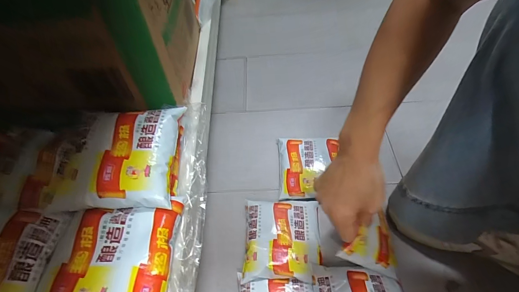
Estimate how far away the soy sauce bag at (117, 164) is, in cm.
32.7
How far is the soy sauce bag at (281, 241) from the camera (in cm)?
46.8
